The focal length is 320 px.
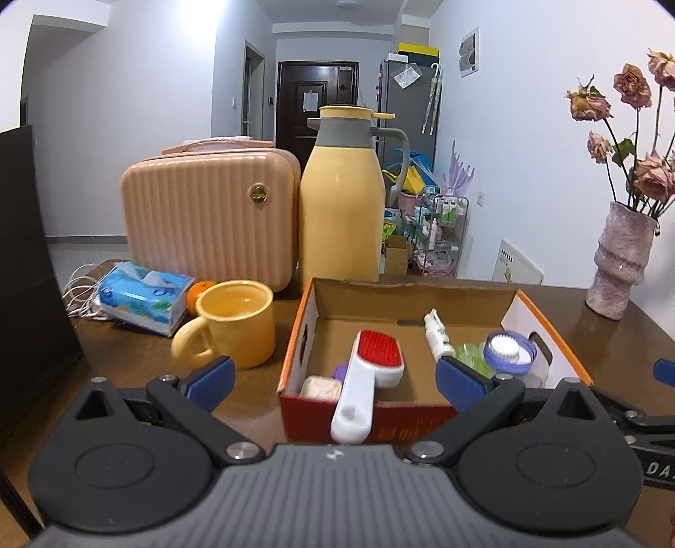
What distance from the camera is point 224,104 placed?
246.5cm

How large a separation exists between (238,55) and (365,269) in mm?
3210

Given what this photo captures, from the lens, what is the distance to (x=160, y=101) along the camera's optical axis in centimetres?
216.3

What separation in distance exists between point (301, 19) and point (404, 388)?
4.726 meters

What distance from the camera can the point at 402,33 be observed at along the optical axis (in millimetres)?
2720

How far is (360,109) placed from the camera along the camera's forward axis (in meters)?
0.410

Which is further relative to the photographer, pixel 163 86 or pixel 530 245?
pixel 163 86

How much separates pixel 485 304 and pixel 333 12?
4.326 m

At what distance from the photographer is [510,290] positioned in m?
0.443

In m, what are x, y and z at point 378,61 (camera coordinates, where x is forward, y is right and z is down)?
(3.737, 0.610, -3.186)

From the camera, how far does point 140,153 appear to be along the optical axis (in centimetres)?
237.4

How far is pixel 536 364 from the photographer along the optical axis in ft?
1.099

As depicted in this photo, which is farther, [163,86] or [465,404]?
[163,86]

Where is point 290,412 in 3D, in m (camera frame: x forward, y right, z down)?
(0.256, -0.040, 0.113)

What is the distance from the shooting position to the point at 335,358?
15.81 inches

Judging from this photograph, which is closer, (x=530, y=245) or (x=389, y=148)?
(x=530, y=245)

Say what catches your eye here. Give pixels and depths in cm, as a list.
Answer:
- yellow mug (236,325): 33.8 cm
- ribbed peach case (207,224): 45.6 cm
- cardboard box (544,321): 35.9 cm
- tissue pack (144,297): 38.6 cm
- tall yellow jug (342,224): 46.4 cm
- pale block (321,388): 30.6 cm

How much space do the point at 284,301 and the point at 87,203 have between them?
3.464 meters
